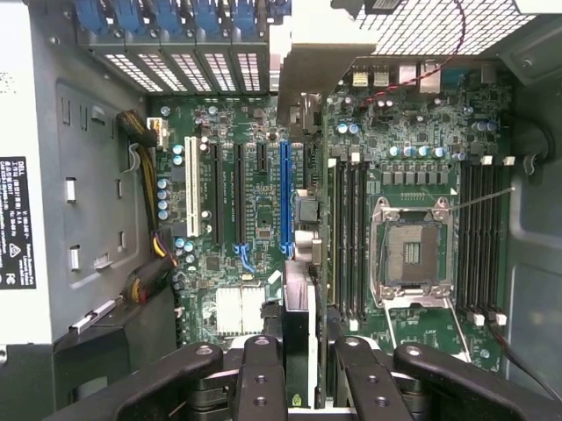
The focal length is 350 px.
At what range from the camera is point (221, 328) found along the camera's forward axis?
313 mm

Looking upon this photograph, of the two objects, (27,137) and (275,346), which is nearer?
(275,346)

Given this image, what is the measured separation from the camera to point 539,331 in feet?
0.938

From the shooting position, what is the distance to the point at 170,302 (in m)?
0.287

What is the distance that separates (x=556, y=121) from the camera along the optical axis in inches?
10.55

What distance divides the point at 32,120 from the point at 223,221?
6.66 inches

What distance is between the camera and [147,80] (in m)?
0.258

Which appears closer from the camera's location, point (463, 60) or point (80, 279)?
point (80, 279)

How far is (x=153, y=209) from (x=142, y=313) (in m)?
0.102

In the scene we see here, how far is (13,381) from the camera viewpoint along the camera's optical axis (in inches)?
6.68

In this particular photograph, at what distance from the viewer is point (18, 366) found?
0.169 metres

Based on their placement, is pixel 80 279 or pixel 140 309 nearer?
pixel 80 279

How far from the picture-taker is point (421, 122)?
12.16 inches

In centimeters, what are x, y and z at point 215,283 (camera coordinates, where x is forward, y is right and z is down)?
(31.5, -5.9, 6.3)

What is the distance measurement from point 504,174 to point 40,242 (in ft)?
1.169

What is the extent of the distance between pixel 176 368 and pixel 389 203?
0.262m

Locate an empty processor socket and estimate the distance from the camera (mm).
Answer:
(413, 253), 317 mm

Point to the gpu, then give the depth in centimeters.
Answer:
(299, 325), 11.8 centimeters

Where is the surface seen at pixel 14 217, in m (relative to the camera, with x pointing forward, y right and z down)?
(0.165, -0.128, 0.001)
